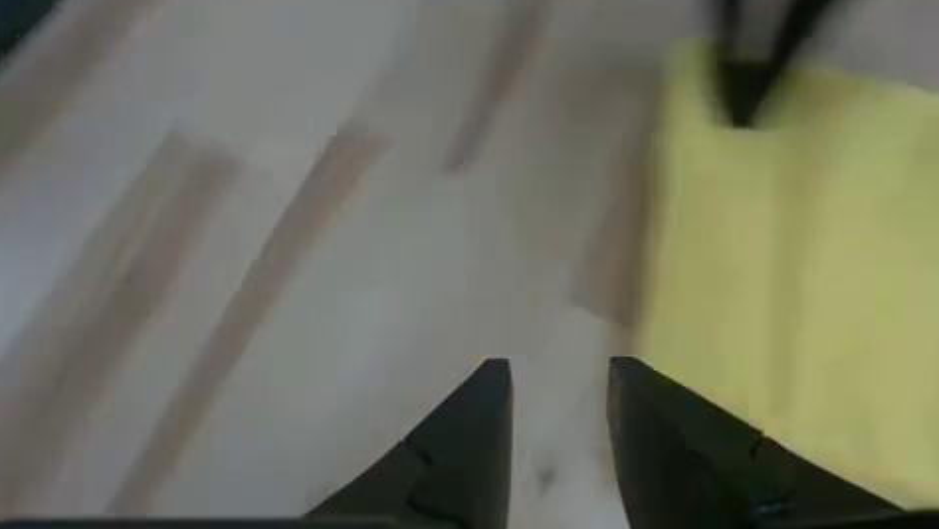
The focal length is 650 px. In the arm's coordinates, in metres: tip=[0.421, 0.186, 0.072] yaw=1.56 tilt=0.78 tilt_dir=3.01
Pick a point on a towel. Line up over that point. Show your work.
Towel: at (882, 316)
Where the gripper would land: (492, 454)
Offset right in the picture ≈ 0.136 m
Offset up in the picture ≈ 0.048 m
Picture right, in the arm's axes = (cos(yaw), sin(yaw)) = (cos(1.56), sin(1.56)) = (0.011, 1.000)
Picture up, in the arm's axes = (-sin(yaw), cos(yaw)) = (-1.000, 0.011)
Move = offset right × picture right + offset up × picture up = 0.136 × (0.011, 1.000) + 0.048 × (-1.000, 0.011) = (-0.047, 0.137) m
New position = tip + move = (0.421, 0.186) + (-0.047, 0.137) = (0.374, 0.323) m
Length of the move = √((-0.047)² + 0.137²) = 0.145 m
Lined up before the move (within 0.02 m)? 0.145 ≥ 0.02, so no
